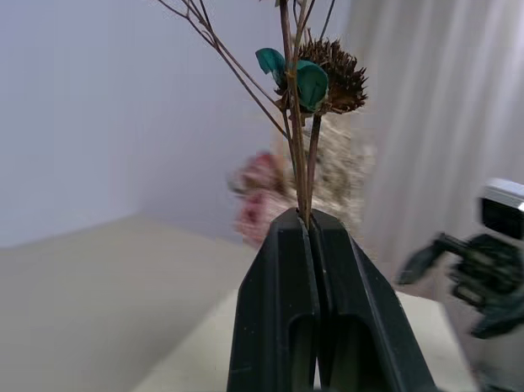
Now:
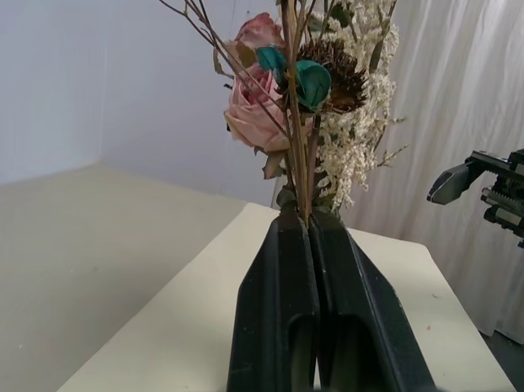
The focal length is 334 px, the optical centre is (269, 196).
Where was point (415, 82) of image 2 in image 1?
[448, 136]
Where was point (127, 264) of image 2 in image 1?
[172, 310]
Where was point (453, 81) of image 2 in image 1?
[487, 136]
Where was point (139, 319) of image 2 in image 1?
[179, 360]
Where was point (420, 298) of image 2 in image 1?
[439, 358]
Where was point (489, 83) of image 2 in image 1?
out of view
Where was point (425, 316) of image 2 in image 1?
[441, 378]
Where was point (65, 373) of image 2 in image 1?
out of view
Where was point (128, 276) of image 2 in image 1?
[172, 321]
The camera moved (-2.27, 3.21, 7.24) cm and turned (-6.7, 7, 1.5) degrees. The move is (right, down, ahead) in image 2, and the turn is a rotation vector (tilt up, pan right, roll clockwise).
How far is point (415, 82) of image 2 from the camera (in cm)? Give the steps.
In image 1: (448, 136)
Lens distortion: small
With the camera's turn undone = (448, 136) rotated by (6.7, -7, -1.5) degrees = (401, 95)
Disparity in x = 401 - 415 = -14 px
Pixels from centre = 401 - 269 = 132 px
Depth = (focal length · move right - pixels from centre · move ahead) / disparity = (334 · (-2.27) - 132 · 7.24) / (-14) = (-758.18 - 955.68) / (-14) = -1713.86 / (-14) = 122.4 cm
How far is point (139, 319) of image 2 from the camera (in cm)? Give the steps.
In image 1: (179, 360)
Lens distortion: small
With the camera's turn undone = (179, 360) rotated by (6.7, -7, -1.5) degrees = (143, 322)
Disparity in x = 143 - 139 = 4 px, too small to triangulate
Depth ≈ 33.7 cm
